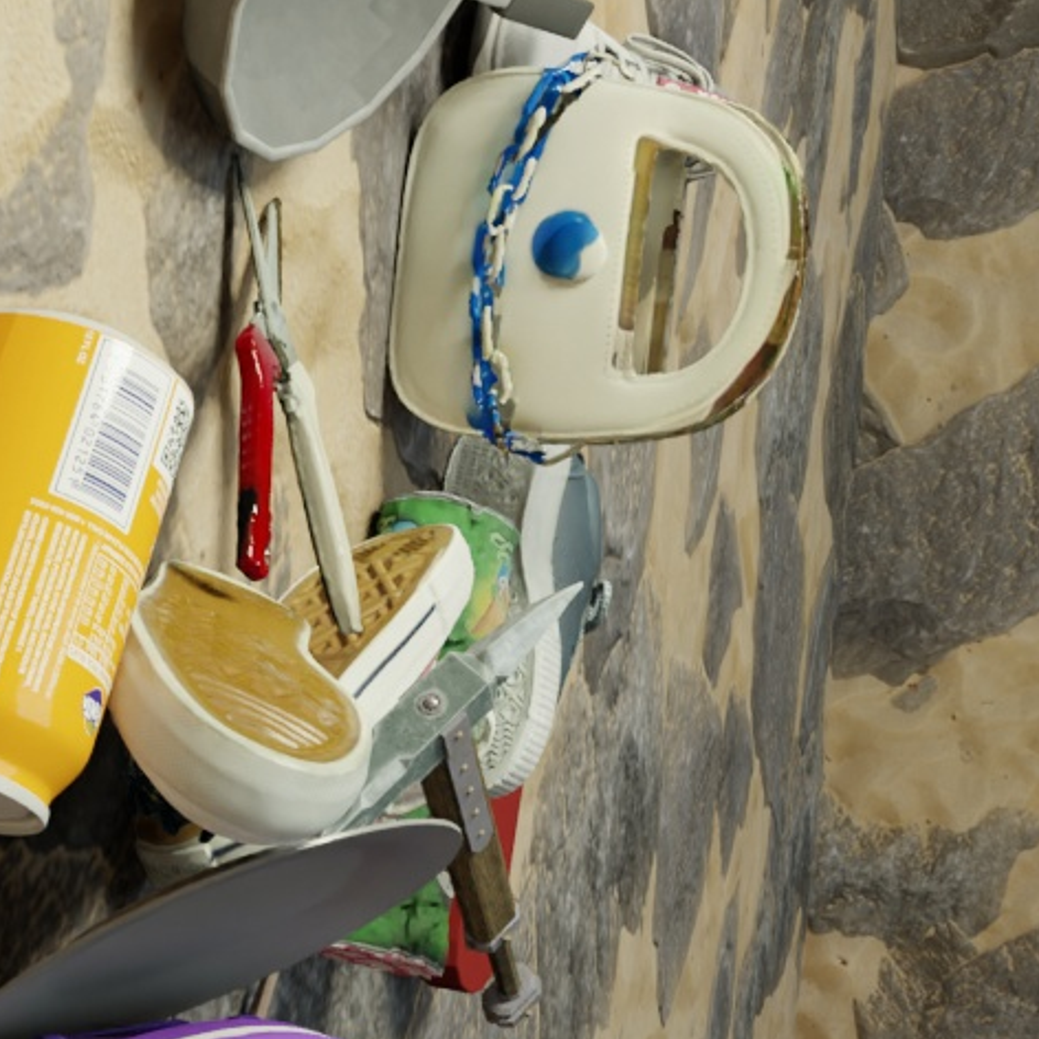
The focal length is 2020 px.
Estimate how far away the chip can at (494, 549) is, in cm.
96.4
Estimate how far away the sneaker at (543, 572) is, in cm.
106.7
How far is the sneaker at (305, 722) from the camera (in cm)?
84.4
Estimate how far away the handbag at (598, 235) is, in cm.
97.1
